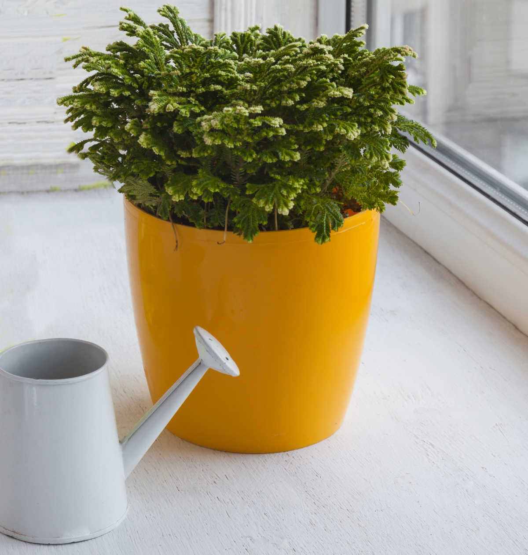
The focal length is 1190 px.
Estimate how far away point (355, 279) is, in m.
0.707
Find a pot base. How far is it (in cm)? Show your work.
Location: (255, 451)
Edges: (174, 434), (339, 429)
Apparent size = √((339 - 174)² + (434 - 429)²) = 165 px
Actual size ≈ 10.4 cm
Distance = focal length · actual size / apparent size = 1190 · 10.4 / 165 = 75.0 cm
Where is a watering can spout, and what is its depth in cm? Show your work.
Location: (175, 398)
Edges: (123, 468), (220, 343)
Apparent size = √((220 - 123)² + (468 - 343)²) = 158 px
Actual size ≈ 8.9 cm
Distance = focal length · actual size / apparent size = 1190 · 8.9 / 158 = 67.0 cm
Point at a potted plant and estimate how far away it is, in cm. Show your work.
Location: (248, 212)
Edges: (225, 35), (278, 448)
Apparent size = √((278 - 225)² + (448 - 35)²) = 416 px
Actual size ≈ 23.9 cm
Distance = focal length · actual size / apparent size = 1190 · 23.9 / 416 = 68.4 cm
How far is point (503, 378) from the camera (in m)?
0.850
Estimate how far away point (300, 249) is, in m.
0.679
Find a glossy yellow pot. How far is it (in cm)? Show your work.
Location: (256, 324)
Edges: (129, 262), (353, 376)
Apparent size = √((353 - 129)² + (376 - 262)²) = 251 px
Actual size ≈ 14.9 cm
Distance = focal length · actual size / apparent size = 1190 · 14.9 / 251 = 70.6 cm
